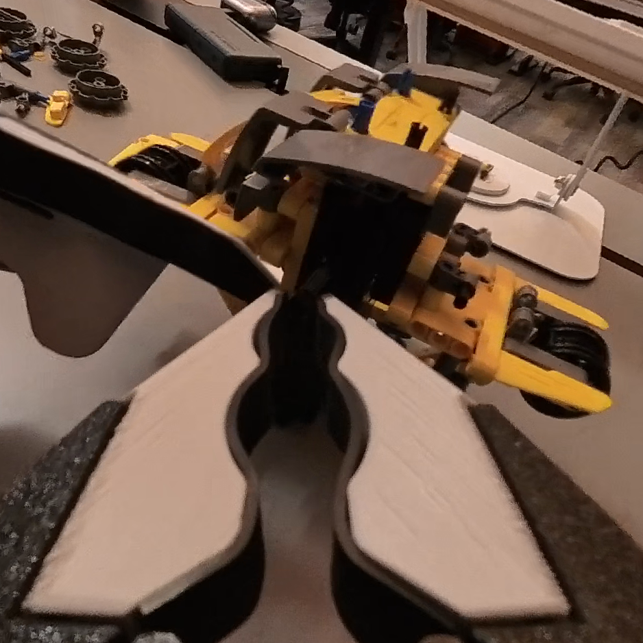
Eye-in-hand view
Estimate depth: the white stand seen at (541, 212). Use a full sentence.
Answer:
The camera is separated from the white stand seen at (541, 212) by 45.2cm.
Which one is farther, camera-wise: the vehicle model seen at (372, 220) or the point at (620, 321)? Use a full sentence.
Answer:
Of the vehicle model seen at (372, 220) and the point at (620, 321), the one sitting further away is the point at (620, 321).
How far from the camera would you say the point at (210, 546) is? Use a full sentence.
Answer:
Relative to the camera, the point at (210, 546) sits at a depth of 6.9cm.
